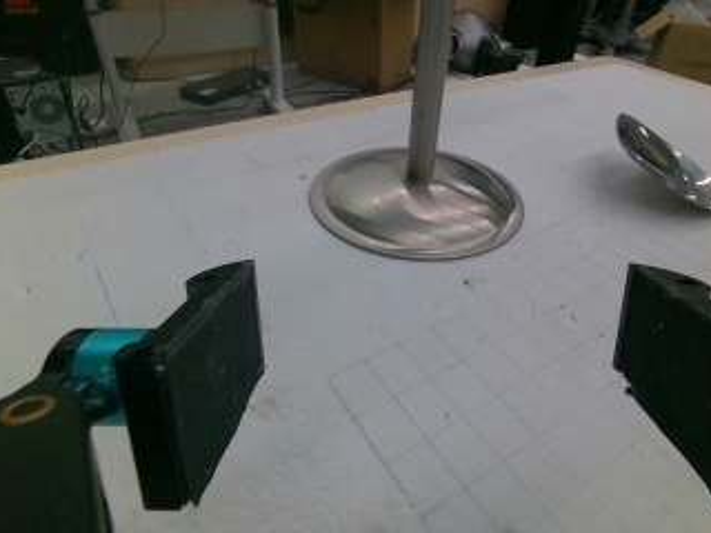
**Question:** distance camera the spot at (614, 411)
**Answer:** The distance between the camera and the spot at (614, 411) comes out to 8.0 inches.

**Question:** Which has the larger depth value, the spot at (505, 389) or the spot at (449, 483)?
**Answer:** Checking the spot at (505, 389) against the spot at (449, 483), the farther from the camera turns out to be the spot at (505, 389).

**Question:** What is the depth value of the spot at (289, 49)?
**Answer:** The depth of the spot at (289, 49) is 98.6 inches.

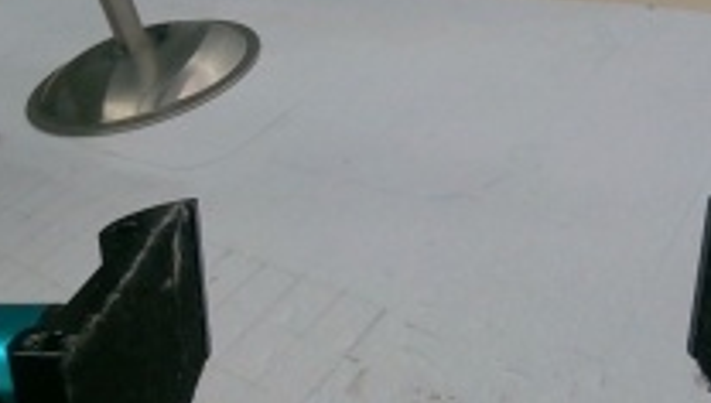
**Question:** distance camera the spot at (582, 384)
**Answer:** The distance between the camera and the spot at (582, 384) comes out to 8.5 inches.

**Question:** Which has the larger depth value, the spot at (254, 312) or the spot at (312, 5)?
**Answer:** Checking the spot at (254, 312) against the spot at (312, 5), the farther from the camera turns out to be the spot at (312, 5).

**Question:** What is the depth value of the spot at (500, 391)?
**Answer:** The depth of the spot at (500, 391) is 8.7 inches.

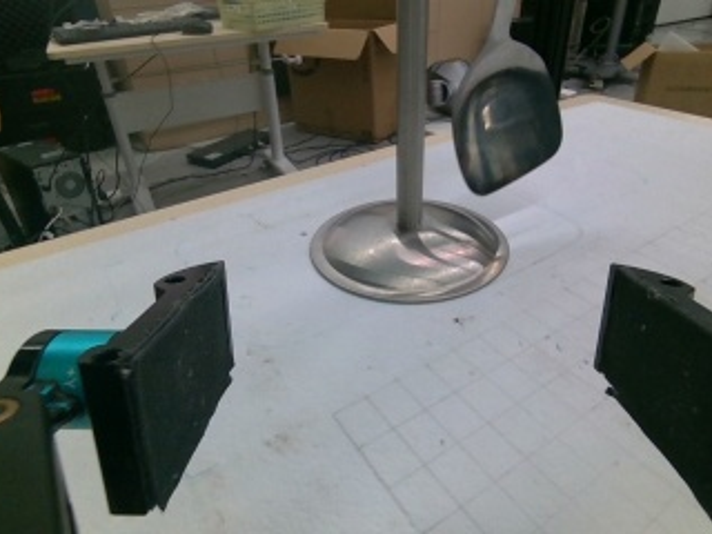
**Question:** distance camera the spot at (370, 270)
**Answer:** The distance between the camera and the spot at (370, 270) comes out to 13.3 inches.

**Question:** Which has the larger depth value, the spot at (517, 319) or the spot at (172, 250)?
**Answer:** Checking the spot at (517, 319) against the spot at (172, 250), the farther from the camera turns out to be the spot at (172, 250).

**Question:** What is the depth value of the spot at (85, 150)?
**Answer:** The depth of the spot at (85, 150) is 95.9 inches.

